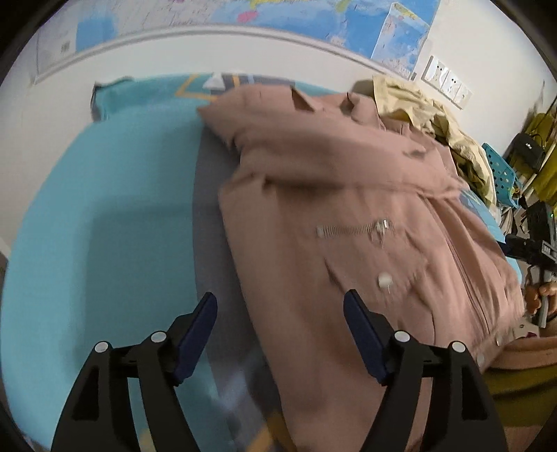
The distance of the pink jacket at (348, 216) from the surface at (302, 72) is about 37.8 cm.
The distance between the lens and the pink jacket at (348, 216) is 19.0 cm.
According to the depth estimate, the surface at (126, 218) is 15.4 cm from the camera.
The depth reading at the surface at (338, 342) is 12.3 cm.
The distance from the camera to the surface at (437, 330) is 12.9 cm.
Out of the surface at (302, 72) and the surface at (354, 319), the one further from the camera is the surface at (302, 72).
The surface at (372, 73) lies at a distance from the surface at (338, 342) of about 55.8 cm.
